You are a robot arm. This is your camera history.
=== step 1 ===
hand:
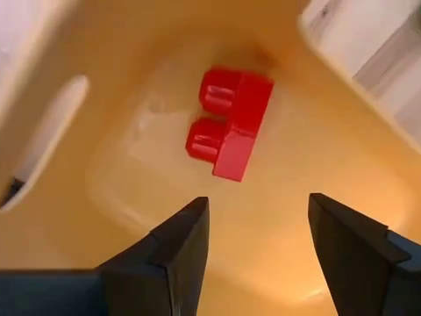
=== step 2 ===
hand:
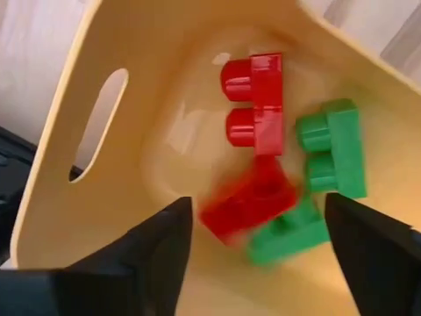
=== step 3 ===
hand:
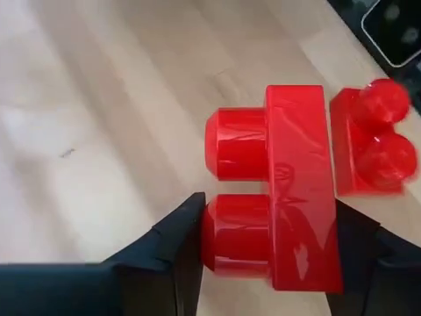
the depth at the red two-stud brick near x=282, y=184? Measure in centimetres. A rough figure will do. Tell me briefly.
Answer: About 8 cm from the camera.
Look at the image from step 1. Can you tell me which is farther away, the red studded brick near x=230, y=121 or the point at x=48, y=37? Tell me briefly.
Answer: The red studded brick near x=230, y=121 lies farther out.
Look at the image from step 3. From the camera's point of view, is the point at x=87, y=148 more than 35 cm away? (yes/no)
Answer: No.
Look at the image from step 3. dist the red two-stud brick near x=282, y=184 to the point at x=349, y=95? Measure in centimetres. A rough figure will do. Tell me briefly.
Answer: About 11 cm, straight-line.
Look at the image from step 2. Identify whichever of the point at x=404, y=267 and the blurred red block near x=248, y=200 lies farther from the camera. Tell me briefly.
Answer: The blurred red block near x=248, y=200 is further.
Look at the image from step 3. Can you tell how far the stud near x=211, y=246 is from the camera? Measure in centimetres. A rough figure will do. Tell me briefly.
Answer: The depth is 8 cm.
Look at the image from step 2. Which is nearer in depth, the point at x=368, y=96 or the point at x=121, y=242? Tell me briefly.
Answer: It's the point at x=121, y=242.
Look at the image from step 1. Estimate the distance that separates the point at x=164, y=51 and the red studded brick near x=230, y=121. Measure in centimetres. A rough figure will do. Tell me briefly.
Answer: ~6 cm
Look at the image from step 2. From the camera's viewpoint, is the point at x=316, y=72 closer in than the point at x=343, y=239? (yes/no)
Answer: No.
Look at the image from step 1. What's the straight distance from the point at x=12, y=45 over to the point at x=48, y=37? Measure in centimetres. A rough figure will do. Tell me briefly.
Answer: About 14 cm apart.
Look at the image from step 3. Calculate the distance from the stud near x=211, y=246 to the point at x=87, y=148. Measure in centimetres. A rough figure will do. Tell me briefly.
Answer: It comes to 11 cm.
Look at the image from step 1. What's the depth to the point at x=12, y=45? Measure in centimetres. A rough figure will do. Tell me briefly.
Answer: Estimated at 17 cm.
